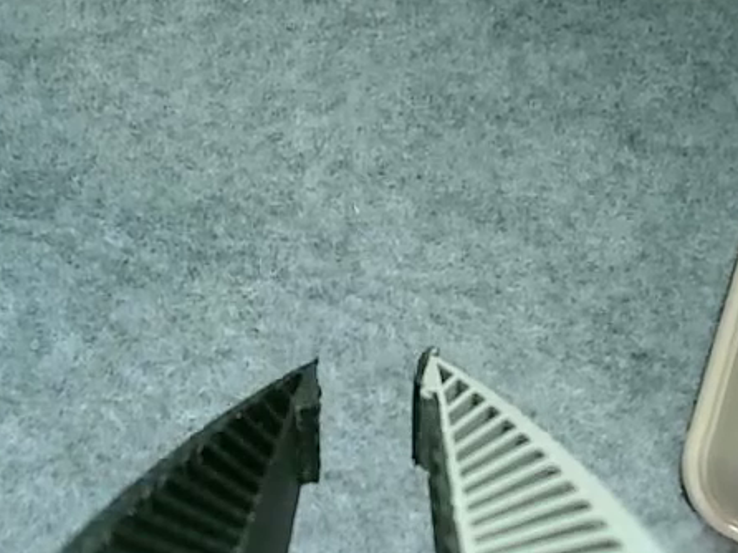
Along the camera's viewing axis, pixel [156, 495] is 3.8in out.
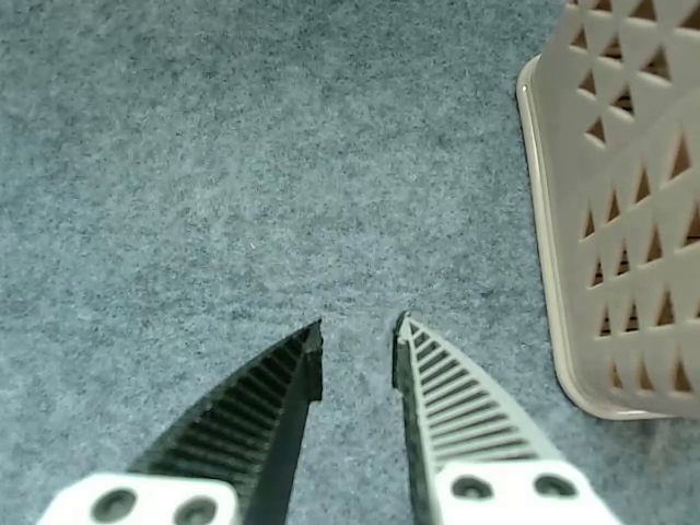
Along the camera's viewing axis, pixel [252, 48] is 8.3in out.
